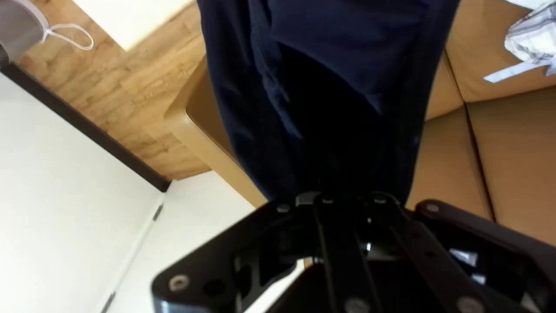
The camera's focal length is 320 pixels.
Along the camera's viewing axis, the wall seen at (56, 182) is 1.8 m out.
The wall seen at (56, 182) and the surface at (542, 71) sit about 2.1 m from each other.
The estimated distance from the surface at (466, 193) to the surface at (288, 263) is 0.9 m.
Of the surface at (466, 193) and the surface at (134, 183), the more distant from the viewpoint is the surface at (134, 183).
The estimated depth of the surface at (395, 228) from the camera is 0.1 m.
